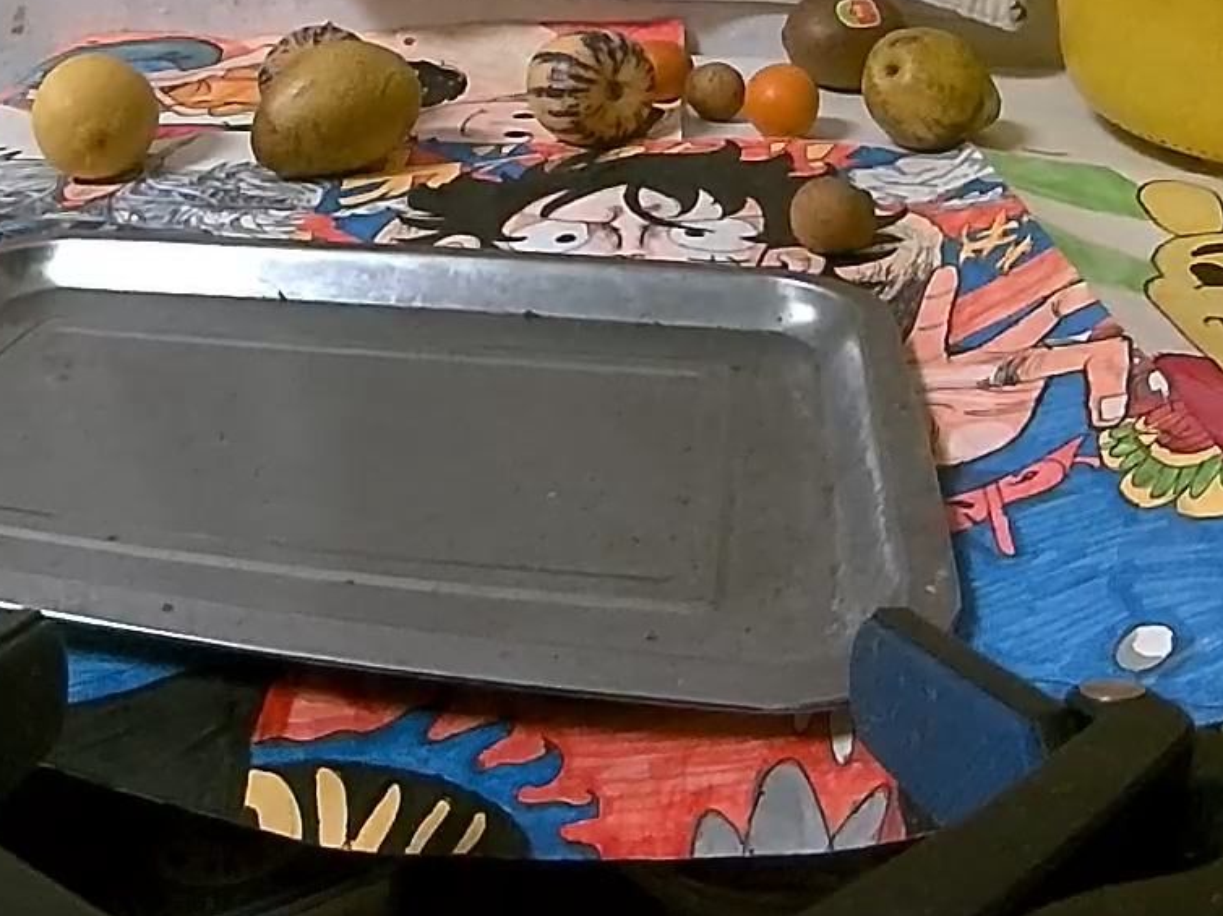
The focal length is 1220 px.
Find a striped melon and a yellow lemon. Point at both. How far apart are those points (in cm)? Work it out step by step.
Striped melon: at (592, 88), depth ≈ 49.8 cm
Yellow lemon: at (93, 115), depth ≈ 49.7 cm
Gap across the image ≈ 21.2 cm
Depth gap = 49.8 - 49.7 = 0.1 cm
Straight-line distance = √(gap across the image² + depth gap²) = √(21.2² + 0.1²) = 21.2 cm
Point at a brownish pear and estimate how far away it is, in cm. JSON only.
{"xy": [336, 107], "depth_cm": 48.2}
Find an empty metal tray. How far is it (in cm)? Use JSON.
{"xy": [317, 445], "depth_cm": 31.4}
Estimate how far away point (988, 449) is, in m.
0.264
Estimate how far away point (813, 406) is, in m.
0.317
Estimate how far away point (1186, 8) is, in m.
0.416
